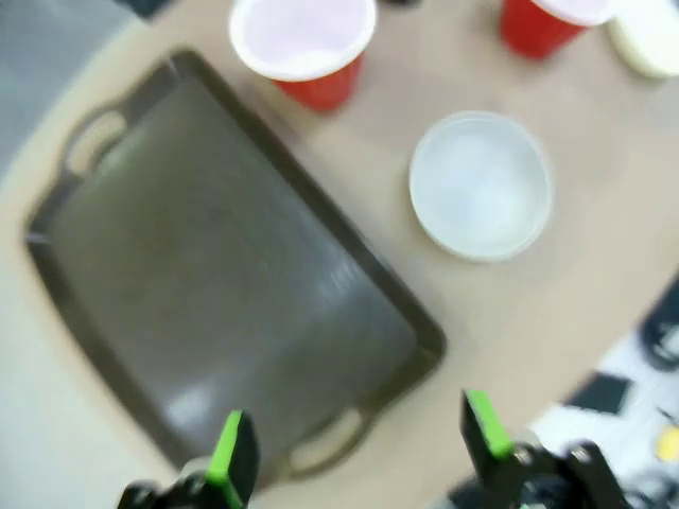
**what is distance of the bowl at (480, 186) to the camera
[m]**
approximately 0.325 m

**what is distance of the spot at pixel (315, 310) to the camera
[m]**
approximately 0.327 m

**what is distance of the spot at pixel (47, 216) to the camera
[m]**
approximately 0.319 m

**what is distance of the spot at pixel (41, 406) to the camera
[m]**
approximately 0.333 m

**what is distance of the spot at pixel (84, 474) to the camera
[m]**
approximately 0.336 m

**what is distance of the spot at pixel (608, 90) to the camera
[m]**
approximately 0.330 m

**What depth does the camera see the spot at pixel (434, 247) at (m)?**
approximately 0.331 m

